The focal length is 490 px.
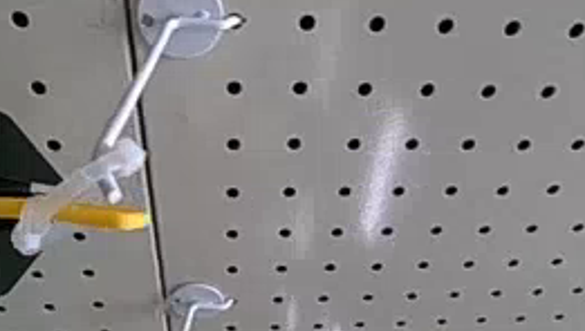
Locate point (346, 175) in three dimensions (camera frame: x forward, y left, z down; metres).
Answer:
(0.249, -0.027, 0.005)

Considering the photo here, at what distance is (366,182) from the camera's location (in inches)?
9.96

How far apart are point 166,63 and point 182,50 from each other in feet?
0.037

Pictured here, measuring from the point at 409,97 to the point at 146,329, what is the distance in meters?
0.217

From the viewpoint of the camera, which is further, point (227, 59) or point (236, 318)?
point (236, 318)

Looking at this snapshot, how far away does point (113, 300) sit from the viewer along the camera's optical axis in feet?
0.928

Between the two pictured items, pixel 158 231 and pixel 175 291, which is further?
pixel 175 291

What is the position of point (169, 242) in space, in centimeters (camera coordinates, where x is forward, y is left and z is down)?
(26.0, 6.8, 4.3)

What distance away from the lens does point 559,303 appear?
338mm

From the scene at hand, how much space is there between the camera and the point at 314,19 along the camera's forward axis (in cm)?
20.2

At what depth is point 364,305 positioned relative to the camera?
314mm

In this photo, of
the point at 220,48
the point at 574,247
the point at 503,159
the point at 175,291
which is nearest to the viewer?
the point at 220,48

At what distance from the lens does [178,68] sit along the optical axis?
0.204 metres

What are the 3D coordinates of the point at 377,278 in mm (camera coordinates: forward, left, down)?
(299, -52, 70)

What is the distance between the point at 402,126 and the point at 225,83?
8.6 centimetres

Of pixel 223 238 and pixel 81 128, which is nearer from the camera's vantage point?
pixel 81 128

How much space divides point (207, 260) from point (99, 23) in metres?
0.141

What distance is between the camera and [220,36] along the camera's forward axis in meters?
0.199

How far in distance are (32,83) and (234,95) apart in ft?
0.279

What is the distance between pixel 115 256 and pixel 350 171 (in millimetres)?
137

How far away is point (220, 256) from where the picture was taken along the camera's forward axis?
27.2 cm

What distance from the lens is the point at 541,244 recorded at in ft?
0.981

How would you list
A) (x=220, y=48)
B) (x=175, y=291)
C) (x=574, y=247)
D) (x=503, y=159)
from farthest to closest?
(x=574, y=247), (x=175, y=291), (x=503, y=159), (x=220, y=48)
